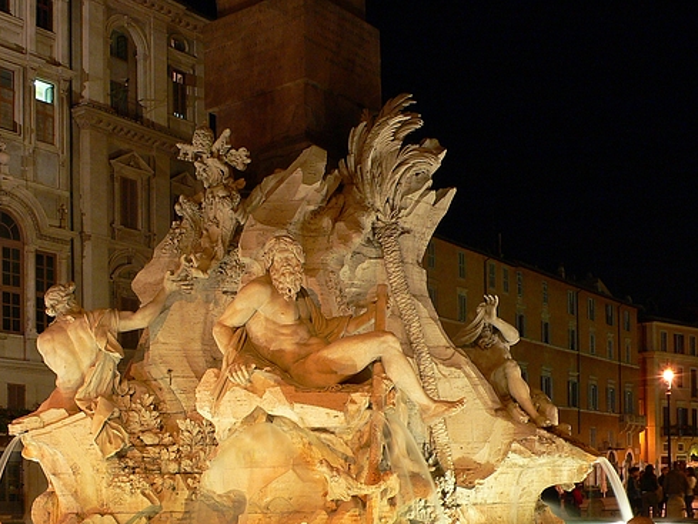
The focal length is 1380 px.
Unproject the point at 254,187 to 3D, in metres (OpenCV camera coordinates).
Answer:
(-1.07, -0.84, 15.62)

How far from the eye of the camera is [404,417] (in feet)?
43.4

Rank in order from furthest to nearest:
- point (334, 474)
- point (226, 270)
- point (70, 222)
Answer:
point (70, 222) → point (226, 270) → point (334, 474)

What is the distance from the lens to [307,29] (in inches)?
627

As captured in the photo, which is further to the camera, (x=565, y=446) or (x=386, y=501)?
(x=565, y=446)

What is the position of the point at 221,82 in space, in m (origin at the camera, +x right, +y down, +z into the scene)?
(-1.54, -2.18, 16.60)

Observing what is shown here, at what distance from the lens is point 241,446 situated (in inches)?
517

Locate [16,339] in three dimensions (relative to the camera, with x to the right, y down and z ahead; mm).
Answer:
(-9632, 2234, 39527)

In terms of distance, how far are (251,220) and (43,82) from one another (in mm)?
29014

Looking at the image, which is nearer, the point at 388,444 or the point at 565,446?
the point at 388,444

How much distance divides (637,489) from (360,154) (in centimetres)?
1228

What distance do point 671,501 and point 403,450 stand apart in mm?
10208

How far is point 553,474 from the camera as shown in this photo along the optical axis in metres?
15.5

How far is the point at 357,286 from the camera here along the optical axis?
48.5ft

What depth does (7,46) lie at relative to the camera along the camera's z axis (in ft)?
133

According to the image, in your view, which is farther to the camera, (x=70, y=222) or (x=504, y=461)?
(x=70, y=222)

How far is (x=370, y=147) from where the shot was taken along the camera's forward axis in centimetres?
1491

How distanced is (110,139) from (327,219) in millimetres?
30174

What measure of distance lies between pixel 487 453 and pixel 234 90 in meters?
5.20

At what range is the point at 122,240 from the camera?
1718 inches

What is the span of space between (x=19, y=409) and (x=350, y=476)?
28.1 m

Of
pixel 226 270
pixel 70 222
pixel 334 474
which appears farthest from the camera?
pixel 70 222

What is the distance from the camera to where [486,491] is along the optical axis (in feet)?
49.7
